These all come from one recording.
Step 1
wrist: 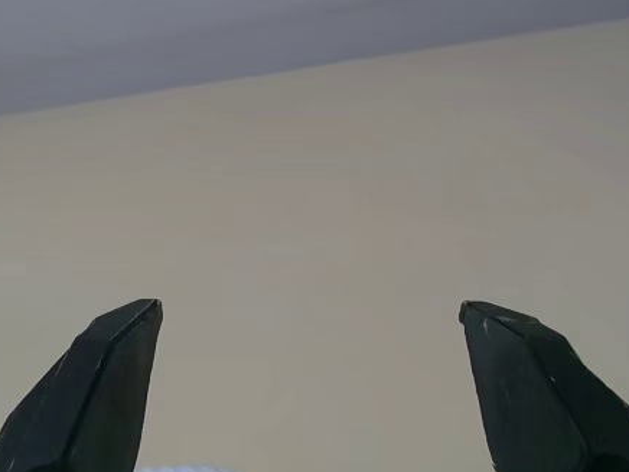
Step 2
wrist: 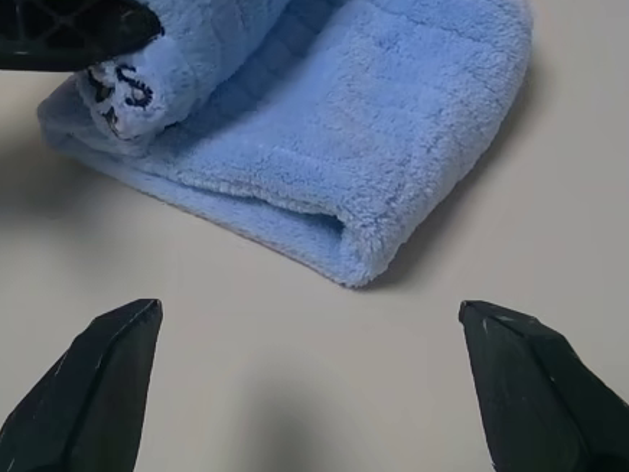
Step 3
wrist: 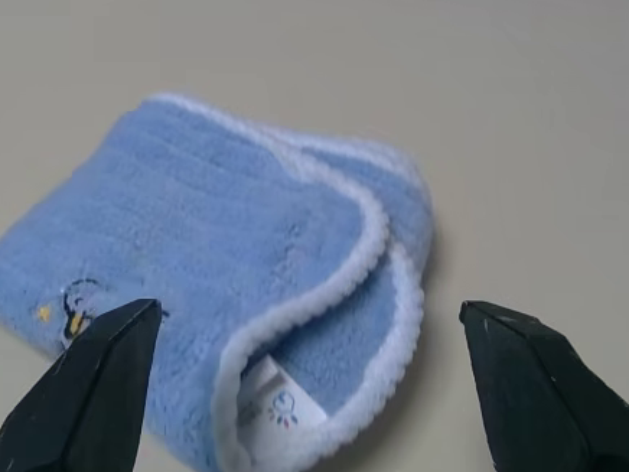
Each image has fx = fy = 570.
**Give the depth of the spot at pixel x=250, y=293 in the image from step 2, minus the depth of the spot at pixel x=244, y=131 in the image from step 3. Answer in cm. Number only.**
-3.7

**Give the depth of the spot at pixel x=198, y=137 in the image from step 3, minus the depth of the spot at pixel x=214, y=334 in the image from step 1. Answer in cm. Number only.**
-9.2

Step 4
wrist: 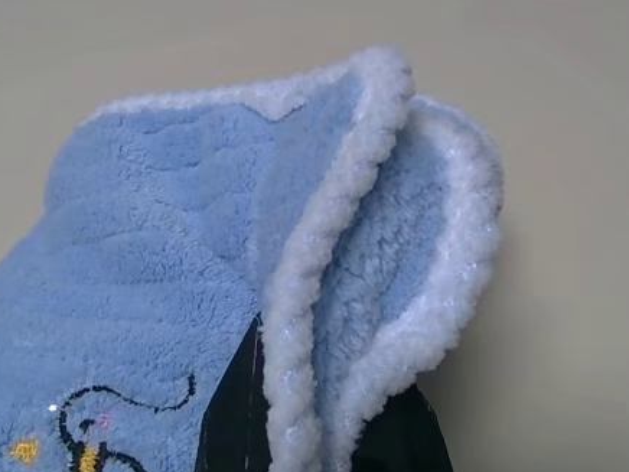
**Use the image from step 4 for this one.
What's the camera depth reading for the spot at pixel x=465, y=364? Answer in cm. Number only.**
17.1

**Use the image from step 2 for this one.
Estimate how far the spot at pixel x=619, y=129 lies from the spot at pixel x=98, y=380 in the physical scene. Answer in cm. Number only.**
20.4

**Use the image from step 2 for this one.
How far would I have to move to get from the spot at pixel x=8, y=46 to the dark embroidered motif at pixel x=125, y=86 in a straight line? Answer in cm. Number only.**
3.9

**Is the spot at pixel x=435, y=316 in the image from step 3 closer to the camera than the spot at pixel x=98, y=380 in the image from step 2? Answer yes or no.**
no

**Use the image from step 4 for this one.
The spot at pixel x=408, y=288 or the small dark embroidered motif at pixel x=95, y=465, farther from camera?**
small dark embroidered motif at pixel x=95, y=465

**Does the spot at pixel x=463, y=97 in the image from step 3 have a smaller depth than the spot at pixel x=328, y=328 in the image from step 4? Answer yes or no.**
no

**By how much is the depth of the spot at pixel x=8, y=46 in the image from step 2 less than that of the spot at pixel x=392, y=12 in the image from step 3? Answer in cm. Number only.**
27.2

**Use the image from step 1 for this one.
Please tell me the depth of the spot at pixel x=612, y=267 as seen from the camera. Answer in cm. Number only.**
33.9

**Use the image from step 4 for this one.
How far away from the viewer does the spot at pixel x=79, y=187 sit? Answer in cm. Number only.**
16.1

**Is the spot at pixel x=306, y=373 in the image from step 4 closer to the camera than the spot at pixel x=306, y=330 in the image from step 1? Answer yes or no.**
yes

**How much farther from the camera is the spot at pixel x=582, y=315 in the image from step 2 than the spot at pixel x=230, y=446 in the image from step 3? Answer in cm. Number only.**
2.9

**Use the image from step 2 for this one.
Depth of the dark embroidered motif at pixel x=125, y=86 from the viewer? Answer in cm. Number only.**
19.3

